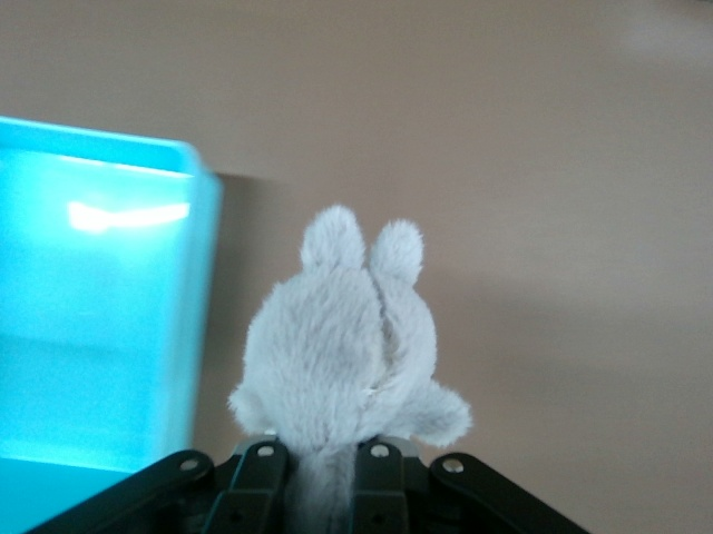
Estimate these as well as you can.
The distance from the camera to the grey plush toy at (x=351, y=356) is 4.9 inches.
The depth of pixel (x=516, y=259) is 16.8 inches.
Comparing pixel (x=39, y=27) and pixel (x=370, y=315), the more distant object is pixel (x=39, y=27).
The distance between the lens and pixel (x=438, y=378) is 16.9 inches.
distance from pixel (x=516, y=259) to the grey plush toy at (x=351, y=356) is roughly 13.4 inches
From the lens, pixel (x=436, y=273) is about 16.7 inches away.
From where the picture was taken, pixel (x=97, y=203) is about 16.2 inches away.
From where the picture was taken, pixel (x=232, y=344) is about 16.6 inches away.
